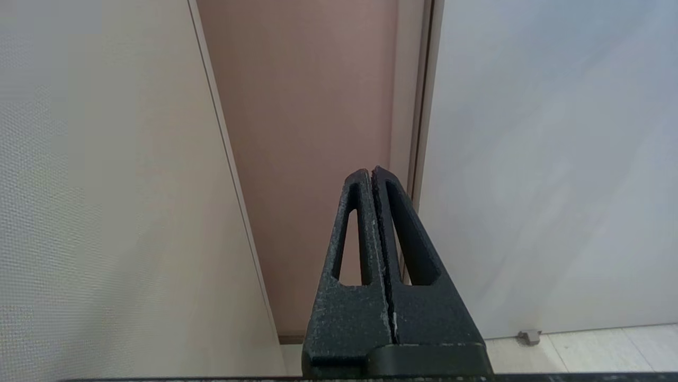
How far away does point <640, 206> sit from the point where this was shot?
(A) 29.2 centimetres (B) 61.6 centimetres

(B)

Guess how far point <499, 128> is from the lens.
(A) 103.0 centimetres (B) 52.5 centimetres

(B)

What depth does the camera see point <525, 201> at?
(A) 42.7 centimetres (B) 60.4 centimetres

(B)

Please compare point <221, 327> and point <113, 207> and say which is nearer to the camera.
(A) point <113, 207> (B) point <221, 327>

(A)

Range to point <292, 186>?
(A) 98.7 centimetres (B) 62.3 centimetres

(B)

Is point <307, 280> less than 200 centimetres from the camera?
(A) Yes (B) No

(A)

